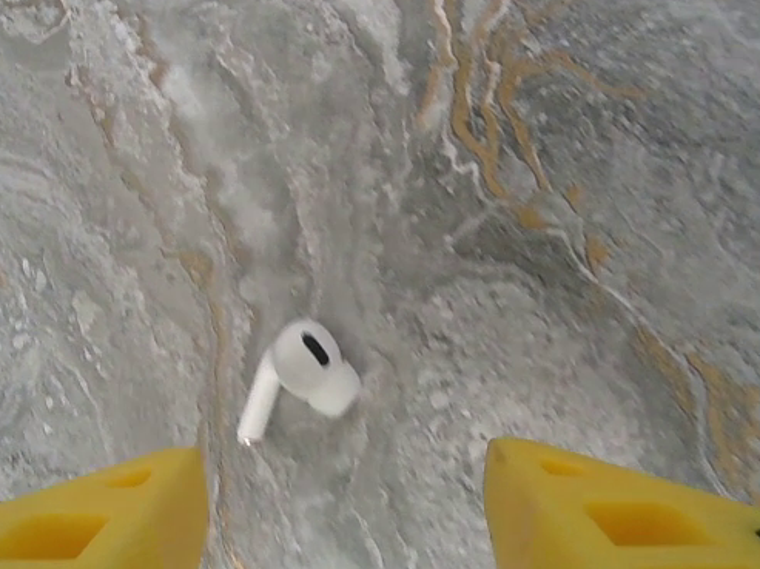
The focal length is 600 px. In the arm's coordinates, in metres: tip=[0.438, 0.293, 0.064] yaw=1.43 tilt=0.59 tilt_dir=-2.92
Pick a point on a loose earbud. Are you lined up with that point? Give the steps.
Loose earbud: pixel (302, 369)
Spot straight below the gripper: (389, 419)
Error right in the picture ≈ -0.017 m
Error up in the picture ≈ 0.012 m
Picture right, in the arm's axes = (cos(yaw), sin(yaw)) = (cos(1.43), sin(1.43)) = (0.140, 0.990)
Picture up, in the arm's axes = (-sin(yaw), cos(yaw)) = (-0.990, 0.140)
Move = error right * picture right + error up * picture up = -0.017 * (0.140, 0.990) + 0.012 * (-0.990, 0.140) = (-0.014, -0.015) m
New position = tip + move = (0.438, 0.293) + (-0.014, -0.015) = (0.424, 0.278) m
Distance to move = sqrt((-0.014)^2 + (-0.015)^2) = 0.021 m
Lined up (within 0.02 m)? 0.021 >= 0.02, so no
